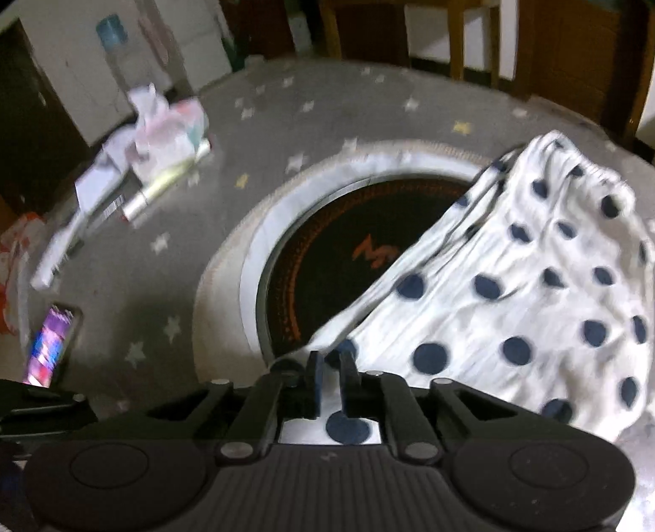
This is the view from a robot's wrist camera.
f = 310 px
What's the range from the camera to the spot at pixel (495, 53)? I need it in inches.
It's roughly 53 in from the lens.
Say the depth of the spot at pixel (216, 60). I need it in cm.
Looks like 265 cm.
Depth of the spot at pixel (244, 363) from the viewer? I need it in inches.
Its depth is about 8 in.
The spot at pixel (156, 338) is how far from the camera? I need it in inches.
8 in.
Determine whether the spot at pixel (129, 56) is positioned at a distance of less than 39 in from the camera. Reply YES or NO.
NO
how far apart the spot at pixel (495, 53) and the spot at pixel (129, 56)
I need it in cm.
Looks like 322 cm.
